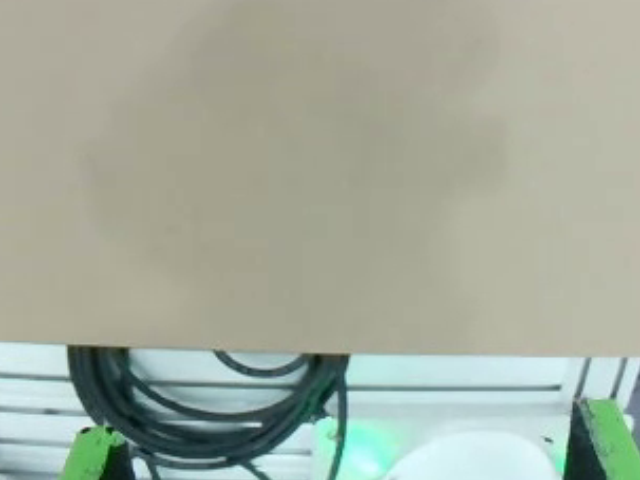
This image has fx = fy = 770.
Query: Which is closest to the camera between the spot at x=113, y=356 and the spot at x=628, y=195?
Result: the spot at x=628, y=195
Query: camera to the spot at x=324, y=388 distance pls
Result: approx. 19.9 inches
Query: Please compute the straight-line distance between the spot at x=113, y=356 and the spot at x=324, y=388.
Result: approx. 5.6 inches
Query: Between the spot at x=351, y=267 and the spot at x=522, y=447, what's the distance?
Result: approx. 11.1 inches
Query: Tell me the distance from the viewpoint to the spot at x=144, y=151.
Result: approx. 11.3 inches
